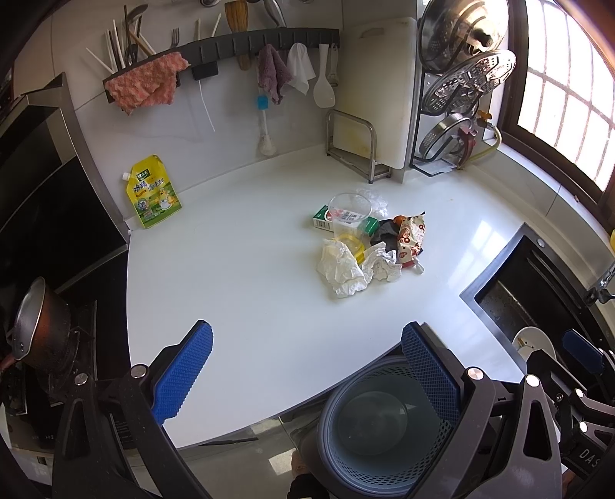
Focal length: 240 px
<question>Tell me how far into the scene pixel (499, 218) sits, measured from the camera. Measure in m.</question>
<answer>0.496</answer>
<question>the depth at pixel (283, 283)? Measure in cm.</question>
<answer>40.6</answer>
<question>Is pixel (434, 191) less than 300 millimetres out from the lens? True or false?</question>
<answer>False.</answer>
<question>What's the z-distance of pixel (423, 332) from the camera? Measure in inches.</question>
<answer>3.7</answer>
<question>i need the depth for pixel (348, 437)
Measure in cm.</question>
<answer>46.5</answer>
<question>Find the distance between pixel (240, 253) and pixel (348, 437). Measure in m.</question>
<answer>0.526</answer>
